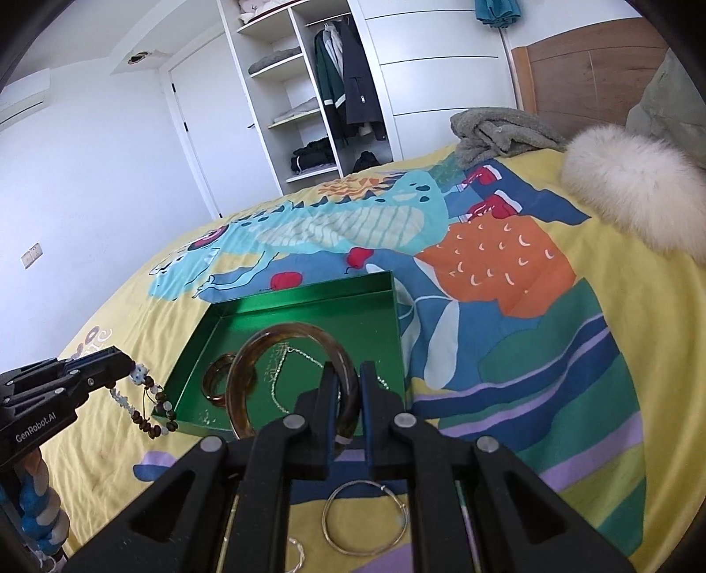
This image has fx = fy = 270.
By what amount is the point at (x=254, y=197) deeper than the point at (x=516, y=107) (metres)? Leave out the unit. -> 1.26
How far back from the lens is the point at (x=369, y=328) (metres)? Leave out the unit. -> 0.33
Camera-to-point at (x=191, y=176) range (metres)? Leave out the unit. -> 2.12
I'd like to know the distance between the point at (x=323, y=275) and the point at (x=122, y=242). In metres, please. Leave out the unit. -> 1.98
